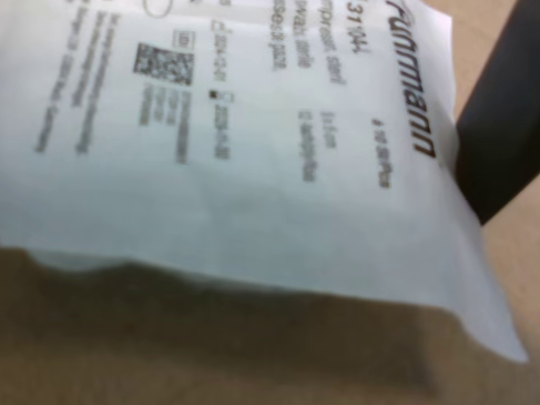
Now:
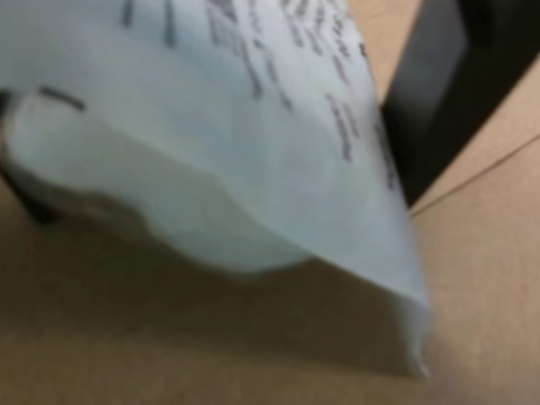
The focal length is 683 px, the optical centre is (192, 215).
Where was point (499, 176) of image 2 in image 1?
hidden
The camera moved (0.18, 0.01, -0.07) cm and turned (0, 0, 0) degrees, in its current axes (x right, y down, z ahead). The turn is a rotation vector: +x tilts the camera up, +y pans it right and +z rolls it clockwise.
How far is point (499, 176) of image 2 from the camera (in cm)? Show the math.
Same point in image 1: hidden, so can't triangulate
Depth by eye ~ 12.8 cm
